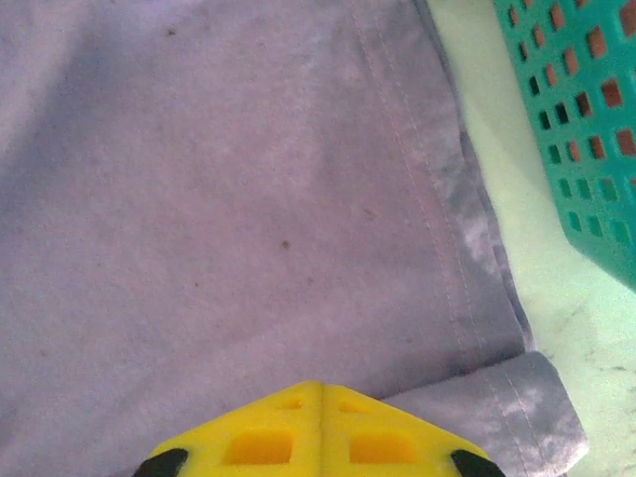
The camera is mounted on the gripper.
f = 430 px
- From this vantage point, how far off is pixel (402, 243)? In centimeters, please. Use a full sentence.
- Pixel (402, 243) appears at a camera distance of 15 cm.
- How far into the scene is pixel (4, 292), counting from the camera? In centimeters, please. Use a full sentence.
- From the lens, pixel (4, 292) is about 15 cm away.
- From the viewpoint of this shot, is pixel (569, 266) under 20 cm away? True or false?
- True.
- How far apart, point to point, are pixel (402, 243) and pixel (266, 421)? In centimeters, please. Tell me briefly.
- Straight-line distance, pixel (402, 243) to pixel (266, 421): 9 cm.
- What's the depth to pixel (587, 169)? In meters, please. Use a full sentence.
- From the lens, pixel (587, 169) is about 0.11 m away.
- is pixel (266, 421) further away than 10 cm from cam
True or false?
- False.
